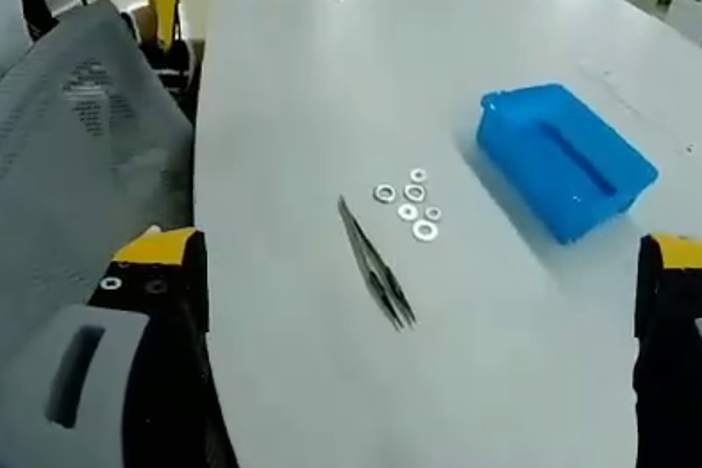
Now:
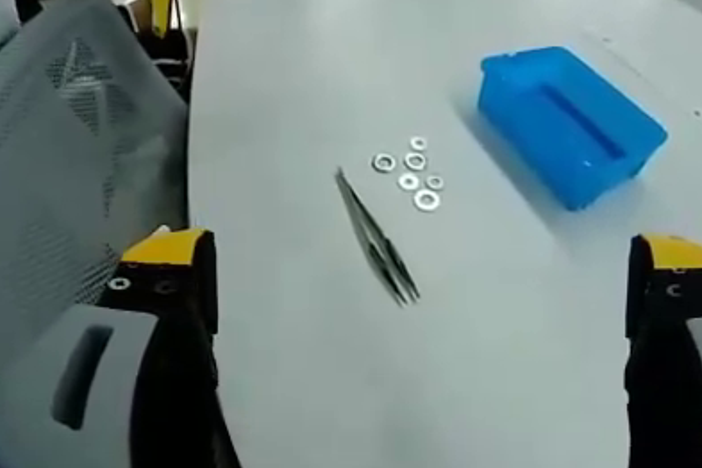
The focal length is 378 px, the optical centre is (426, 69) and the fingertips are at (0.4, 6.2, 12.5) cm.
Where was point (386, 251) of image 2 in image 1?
[385, 278]
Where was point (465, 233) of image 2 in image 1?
[462, 263]
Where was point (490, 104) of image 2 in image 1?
[488, 139]
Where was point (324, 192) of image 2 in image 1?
[326, 219]
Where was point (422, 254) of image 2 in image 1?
[420, 282]
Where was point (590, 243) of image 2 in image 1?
[581, 276]
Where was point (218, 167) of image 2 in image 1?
[225, 188]
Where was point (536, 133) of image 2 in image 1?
[532, 169]
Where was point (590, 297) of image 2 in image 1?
[580, 327]
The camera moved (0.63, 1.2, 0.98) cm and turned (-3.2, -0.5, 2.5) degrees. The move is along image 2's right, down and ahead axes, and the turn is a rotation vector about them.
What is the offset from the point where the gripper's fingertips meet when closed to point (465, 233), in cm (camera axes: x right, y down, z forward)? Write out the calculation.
Same point in image 1: (462, 263)
Lens distortion: too large to triangulate
Depth by eye ≈ 25.9 cm
Right of the camera ≈ 2.9 cm
Down from the camera ≈ 12.1 cm
From the fingertips = (right, down, depth) - fingertips = (2.9, 12.1, 25.9) - (0.4, 6.2, 12.5) = (2.5, 5.9, 13.4) cm
Between the fingers? no
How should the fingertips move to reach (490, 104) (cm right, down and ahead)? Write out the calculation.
Same point in image 1: (488, 139)
Lens distortion: too large to triangulate
Depth by eye ≈ 36.8 cm
Right of the camera = (x - centre x) × depth / focal length = (490 - 426) × 36.8 / 378 = 6.2 cm
Down from the camera = (y - centre y) × depth / focal length = (104 - 69) × 36.8 / 378 = 3.4 cm
From the fingertips = (right, down, depth) - fingertips = (6.2, 3.4, 36.8) - (0.4, 6.2, 12.5) = (5.8, -2.8, 24.3) cm
Between the fingers? no
